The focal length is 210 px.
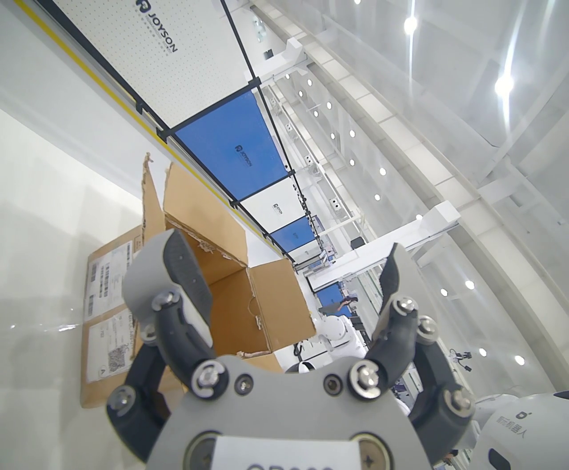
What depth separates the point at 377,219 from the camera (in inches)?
258.29

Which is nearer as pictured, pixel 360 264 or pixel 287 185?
pixel 287 185

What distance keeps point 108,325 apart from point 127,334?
0.144 feet

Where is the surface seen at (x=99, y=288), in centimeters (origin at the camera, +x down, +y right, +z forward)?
(8.1, -29.2, 30.9)

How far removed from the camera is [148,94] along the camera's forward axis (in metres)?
1.819

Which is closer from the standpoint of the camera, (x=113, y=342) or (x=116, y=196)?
(x=113, y=342)

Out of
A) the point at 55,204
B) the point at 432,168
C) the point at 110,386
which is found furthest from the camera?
the point at 432,168

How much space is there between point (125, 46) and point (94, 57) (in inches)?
9.93

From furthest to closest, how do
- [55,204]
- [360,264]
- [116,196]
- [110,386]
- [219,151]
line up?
[360,264] > [219,151] > [116,196] > [55,204] > [110,386]

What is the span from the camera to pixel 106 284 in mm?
306

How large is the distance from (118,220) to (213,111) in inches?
84.59

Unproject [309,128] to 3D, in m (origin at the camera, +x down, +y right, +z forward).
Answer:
(-3.701, 0.677, 7.331)

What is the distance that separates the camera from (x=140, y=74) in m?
1.682

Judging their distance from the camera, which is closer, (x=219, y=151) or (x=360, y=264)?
(x=219, y=151)

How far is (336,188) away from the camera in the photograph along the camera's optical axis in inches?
279.30

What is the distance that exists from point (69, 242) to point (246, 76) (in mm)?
2245

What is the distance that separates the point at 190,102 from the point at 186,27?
1.927ft

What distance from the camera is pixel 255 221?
3.996m

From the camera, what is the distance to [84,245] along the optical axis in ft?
1.161

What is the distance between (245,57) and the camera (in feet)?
6.063

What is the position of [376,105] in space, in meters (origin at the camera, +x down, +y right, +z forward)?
(-3.370, 2.244, 5.408)

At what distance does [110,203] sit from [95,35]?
77.40 inches

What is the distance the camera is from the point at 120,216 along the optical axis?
458 millimetres
